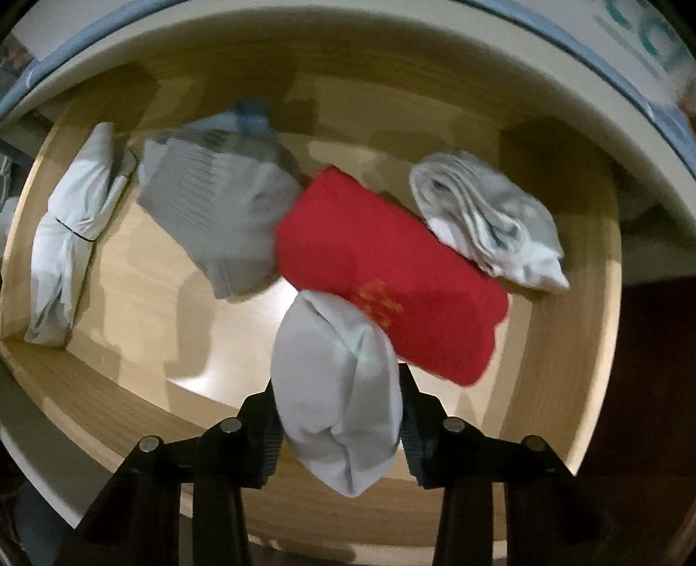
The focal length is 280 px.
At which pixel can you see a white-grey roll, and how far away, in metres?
(490, 220), 0.119 metres

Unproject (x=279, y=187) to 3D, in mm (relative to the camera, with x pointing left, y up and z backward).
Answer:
(31, 44, -122)

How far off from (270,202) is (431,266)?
7.9 centimetres

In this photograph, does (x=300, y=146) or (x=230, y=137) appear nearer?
(x=230, y=137)

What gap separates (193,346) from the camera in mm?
158

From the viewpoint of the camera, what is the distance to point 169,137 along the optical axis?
0.356ft

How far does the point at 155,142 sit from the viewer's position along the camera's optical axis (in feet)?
0.347

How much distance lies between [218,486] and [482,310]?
0.131 meters

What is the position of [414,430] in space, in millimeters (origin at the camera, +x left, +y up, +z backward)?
(-20, -43, -74)

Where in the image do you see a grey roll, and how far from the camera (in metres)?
(223, 207), 0.119 metres

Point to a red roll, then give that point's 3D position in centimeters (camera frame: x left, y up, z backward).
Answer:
(389, 272), at (-1.8, 0.5, -12.2)

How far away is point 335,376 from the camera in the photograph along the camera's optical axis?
0.076 m

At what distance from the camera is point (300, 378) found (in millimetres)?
77

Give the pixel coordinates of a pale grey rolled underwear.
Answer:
(334, 392)

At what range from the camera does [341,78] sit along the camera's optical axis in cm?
18.2

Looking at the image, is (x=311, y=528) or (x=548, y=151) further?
(x=548, y=151)

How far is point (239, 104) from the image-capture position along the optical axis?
0.138 meters

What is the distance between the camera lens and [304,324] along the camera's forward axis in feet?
0.264

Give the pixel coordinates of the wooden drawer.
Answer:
(592, 354)

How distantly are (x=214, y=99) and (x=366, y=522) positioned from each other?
31.4 cm

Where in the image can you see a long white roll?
(67, 234)

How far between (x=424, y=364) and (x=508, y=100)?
19.0 cm

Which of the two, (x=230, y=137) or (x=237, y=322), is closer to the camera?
(x=230, y=137)
